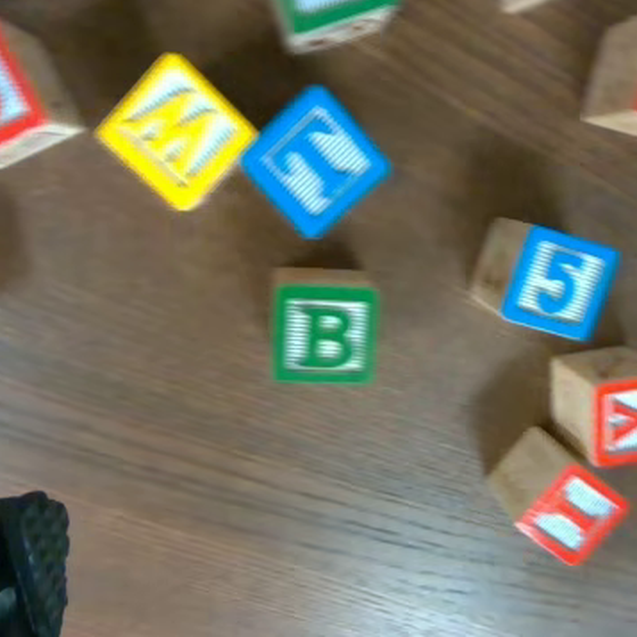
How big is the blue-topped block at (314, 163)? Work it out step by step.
True span ~ 3.1 cm
Edges: (275, 120), (352, 205)
Span in the image = sqrt((352 - 275)**2 + (205 - 120)**2) = 115 px
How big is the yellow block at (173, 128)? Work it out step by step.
True span ~ 3.1 cm
Edges: (132, 91), (223, 173)
Span in the image = sqrt((223 - 132)**2 + (173 - 91)**2) = 122 px
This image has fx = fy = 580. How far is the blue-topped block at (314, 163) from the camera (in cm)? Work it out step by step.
Depth = focal length * true span / span in the image = 580 * 3.1 / 115 = 15.6 cm
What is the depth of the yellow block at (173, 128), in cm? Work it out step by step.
Depth = focal length * true span / span in the image = 580 * 3.1 / 122 = 14.7 cm
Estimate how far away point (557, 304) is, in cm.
17.8
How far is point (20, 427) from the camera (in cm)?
20.0
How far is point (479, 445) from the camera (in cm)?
22.1
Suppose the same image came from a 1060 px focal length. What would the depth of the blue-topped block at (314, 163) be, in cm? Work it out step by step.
Depth = focal length * true span / span in the image = 1060 * 3.1 / 115 = 28.6 cm
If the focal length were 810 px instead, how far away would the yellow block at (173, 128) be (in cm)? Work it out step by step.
Depth = focal length * true span / span in the image = 810 * 3.1 / 122 = 20.6 cm
